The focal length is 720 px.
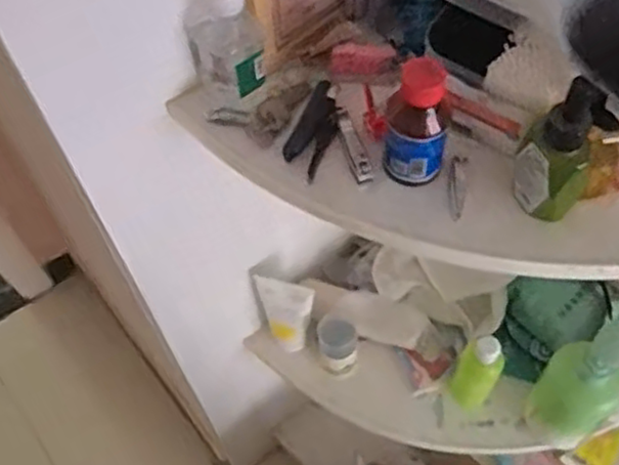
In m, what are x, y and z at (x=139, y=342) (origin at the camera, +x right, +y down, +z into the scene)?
(-0.380, 0.247, 1.627)

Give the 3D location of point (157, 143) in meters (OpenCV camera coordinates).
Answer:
(-0.173, -0.101, 0.825)

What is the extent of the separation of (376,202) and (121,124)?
388 mm

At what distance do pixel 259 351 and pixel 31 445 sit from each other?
866 mm

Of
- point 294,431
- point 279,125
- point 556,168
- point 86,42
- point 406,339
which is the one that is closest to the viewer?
point 556,168

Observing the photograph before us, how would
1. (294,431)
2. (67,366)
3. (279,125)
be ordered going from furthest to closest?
(67,366) → (294,431) → (279,125)

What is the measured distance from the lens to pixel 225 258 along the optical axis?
3.191ft

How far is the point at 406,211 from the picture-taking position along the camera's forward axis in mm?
521

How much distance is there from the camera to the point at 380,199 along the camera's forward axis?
0.53m

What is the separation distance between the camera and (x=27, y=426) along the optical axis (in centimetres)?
159.3

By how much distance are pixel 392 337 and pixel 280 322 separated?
145 millimetres

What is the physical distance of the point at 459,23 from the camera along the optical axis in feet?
1.93

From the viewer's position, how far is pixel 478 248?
50.6cm

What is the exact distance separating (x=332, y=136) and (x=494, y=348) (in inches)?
14.99

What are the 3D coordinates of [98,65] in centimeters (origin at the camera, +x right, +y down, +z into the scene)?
(-21.3, -17.0, 73.7)

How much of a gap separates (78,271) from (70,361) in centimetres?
21.4

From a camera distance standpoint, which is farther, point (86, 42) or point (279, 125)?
point (86, 42)

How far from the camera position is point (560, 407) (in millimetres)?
806

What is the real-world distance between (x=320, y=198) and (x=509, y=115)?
149 mm

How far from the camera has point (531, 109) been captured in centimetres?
49.6

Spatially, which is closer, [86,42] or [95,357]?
[86,42]

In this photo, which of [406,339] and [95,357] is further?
[95,357]

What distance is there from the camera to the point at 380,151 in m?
0.54
